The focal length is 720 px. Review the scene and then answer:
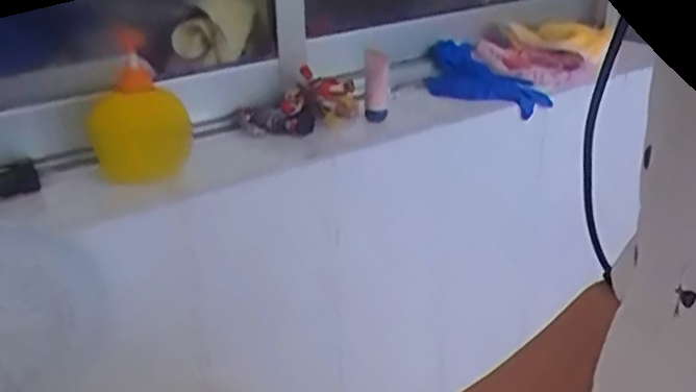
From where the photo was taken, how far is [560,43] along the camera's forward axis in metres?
1.22

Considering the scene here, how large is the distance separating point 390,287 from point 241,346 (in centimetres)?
25.9

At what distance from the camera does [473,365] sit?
116.6 cm

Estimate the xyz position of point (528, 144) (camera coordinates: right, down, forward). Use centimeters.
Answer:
(28.6, -8.2, 114.2)

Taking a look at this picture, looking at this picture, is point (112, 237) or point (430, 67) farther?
point (430, 67)

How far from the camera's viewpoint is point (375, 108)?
3.246 ft

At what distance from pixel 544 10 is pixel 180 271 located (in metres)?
0.79

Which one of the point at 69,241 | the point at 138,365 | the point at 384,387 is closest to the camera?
the point at 69,241

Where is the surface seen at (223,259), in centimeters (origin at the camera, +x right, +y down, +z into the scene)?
(-15.0, 7.6, 87.3)

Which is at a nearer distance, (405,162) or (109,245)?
(109,245)

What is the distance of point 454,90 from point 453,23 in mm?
212

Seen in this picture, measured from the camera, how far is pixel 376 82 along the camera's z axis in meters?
0.98

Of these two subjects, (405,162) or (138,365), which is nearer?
(138,365)

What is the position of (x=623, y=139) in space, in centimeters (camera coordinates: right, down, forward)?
(46.8, -9.6, 122.7)

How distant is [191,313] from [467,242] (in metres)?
0.48

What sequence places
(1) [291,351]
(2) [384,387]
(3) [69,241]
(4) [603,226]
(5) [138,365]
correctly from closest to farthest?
(3) [69,241], (5) [138,365], (1) [291,351], (2) [384,387], (4) [603,226]

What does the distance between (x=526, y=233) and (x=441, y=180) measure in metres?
0.19

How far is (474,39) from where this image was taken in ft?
3.99

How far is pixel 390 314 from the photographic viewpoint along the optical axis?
108.4 cm

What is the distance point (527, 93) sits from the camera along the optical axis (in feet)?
3.59

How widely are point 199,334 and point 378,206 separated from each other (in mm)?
320

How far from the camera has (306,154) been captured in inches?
36.76

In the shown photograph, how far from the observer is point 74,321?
30.35 inches
